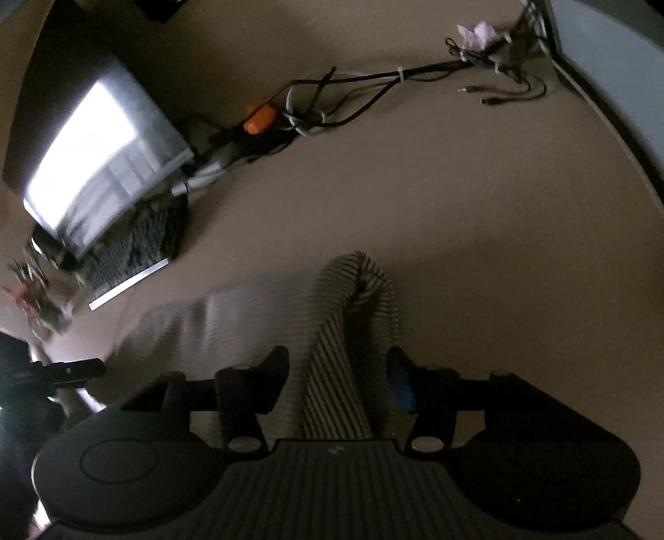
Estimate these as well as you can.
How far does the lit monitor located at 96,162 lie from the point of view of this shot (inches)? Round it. 16
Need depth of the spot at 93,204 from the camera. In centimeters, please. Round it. 51
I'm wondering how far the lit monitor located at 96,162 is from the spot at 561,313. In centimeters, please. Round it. 69
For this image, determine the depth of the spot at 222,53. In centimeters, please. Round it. 36
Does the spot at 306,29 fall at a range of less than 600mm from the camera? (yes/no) Yes.
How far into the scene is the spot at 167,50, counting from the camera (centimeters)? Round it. 34
